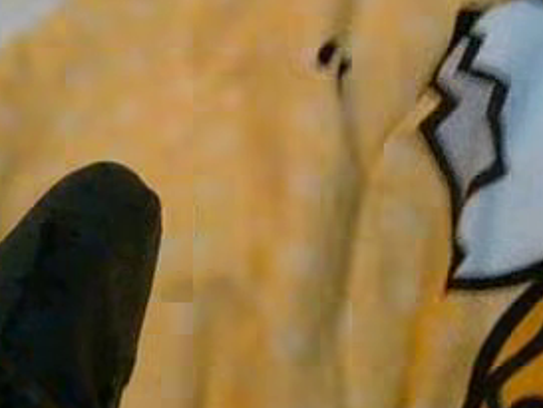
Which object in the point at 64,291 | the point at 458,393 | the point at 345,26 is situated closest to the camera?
the point at 64,291

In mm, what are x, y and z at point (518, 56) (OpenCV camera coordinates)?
(90, -53, 287)

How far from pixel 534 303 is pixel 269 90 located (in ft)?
0.396

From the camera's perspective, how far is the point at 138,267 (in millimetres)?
99

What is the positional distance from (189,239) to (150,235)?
0.173 meters

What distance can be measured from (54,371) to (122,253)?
24mm

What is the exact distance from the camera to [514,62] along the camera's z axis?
28.5 centimetres

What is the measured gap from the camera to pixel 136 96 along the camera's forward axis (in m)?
0.327

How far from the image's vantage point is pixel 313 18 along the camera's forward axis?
0.309m

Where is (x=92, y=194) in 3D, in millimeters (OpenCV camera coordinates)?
(-21, -1, 96)

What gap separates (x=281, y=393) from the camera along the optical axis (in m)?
0.254

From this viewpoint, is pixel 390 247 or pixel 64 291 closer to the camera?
pixel 64 291

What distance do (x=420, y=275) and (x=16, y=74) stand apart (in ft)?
0.633

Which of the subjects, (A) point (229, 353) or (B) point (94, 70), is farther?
(B) point (94, 70)

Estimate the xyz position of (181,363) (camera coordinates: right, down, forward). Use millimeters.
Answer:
(-28, 49, 261)

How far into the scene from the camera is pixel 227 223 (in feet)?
0.910

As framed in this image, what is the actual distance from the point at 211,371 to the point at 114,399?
0.179 meters

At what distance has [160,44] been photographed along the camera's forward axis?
0.339 metres

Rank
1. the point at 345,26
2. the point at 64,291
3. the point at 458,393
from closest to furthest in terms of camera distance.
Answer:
the point at 64,291
the point at 458,393
the point at 345,26

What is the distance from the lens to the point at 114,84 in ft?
1.096

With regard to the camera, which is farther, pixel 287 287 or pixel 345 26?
pixel 345 26

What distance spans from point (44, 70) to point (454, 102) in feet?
0.574

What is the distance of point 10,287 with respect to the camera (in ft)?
0.245
